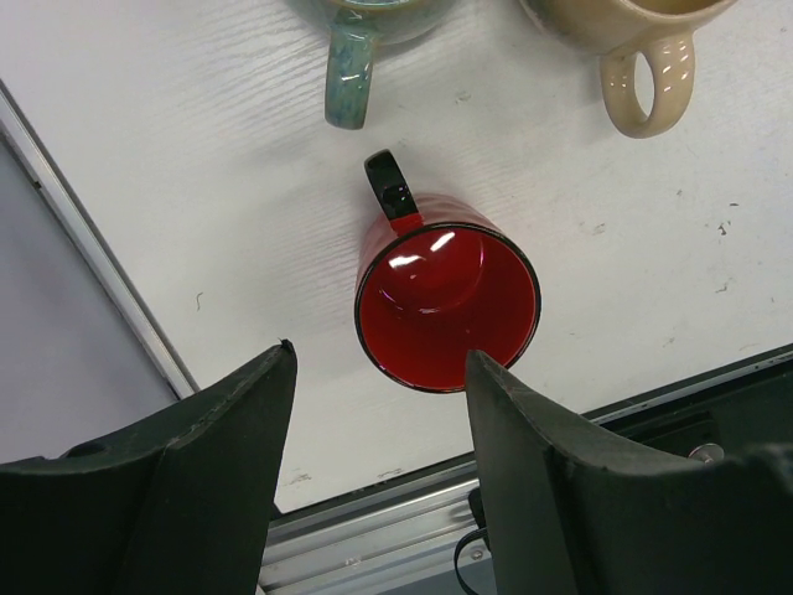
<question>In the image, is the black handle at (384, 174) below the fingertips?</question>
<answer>Nope.</answer>
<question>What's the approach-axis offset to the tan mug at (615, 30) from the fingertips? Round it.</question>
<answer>Projected onto the approach axis, the distance from the fingertips to the tan mug at (615, 30) comes to 13 centimetres.</answer>
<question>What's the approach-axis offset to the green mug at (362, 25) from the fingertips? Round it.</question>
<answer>Projected onto the approach axis, the distance from the fingertips to the green mug at (362, 25) comes to 12 centimetres.</answer>
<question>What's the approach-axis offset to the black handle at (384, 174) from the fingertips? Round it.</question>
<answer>Projected onto the approach axis, the distance from the fingertips to the black handle at (384, 174) comes to 10 centimetres.</answer>
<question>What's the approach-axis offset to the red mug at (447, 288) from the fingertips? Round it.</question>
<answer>Projected onto the approach axis, the distance from the fingertips to the red mug at (447, 288) comes to 12 centimetres.</answer>
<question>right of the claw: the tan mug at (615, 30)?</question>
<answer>yep</answer>
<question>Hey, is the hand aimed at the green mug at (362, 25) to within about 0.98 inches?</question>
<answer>nope</answer>
